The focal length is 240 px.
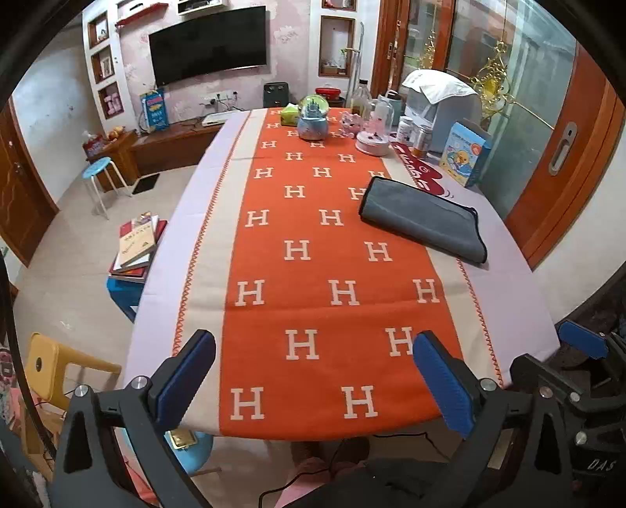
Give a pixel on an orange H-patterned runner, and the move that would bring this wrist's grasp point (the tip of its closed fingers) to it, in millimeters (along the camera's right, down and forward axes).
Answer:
(337, 293), offset (41, 12, 255)

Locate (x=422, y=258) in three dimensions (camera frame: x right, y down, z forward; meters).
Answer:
(0.215, -0.012, 0.436)

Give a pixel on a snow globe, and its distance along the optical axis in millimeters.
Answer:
(313, 117), 661 millimeters

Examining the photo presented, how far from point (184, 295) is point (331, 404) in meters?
0.29

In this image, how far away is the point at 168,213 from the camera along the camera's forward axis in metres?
1.60

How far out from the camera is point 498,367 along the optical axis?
29.9 centimetres

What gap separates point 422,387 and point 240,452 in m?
0.91

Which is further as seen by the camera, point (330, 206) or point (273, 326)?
point (330, 206)

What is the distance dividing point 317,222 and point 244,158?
13.64 inches

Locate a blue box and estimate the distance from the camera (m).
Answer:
[466, 154], 0.558 m

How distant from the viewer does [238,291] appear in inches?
15.04

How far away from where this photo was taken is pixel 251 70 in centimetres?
163.2

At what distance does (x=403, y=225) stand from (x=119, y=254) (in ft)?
2.85

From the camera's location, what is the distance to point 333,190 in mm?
550

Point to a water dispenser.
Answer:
[442,102]

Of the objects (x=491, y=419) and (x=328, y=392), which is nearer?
(x=491, y=419)

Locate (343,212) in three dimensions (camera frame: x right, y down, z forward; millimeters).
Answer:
(67, -111, 502)

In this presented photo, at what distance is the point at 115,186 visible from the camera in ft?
5.91

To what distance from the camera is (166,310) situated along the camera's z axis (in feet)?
1.16

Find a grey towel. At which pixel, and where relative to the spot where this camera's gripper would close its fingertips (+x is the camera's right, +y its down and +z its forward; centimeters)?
(423, 217), offset (24.8, -14.0, 36.0)

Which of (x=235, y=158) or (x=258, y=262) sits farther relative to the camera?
(x=235, y=158)

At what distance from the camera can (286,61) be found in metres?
1.58

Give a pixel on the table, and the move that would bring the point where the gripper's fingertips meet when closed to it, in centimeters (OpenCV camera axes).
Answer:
(164, 313), offset (-24.9, 4.7, 21.9)
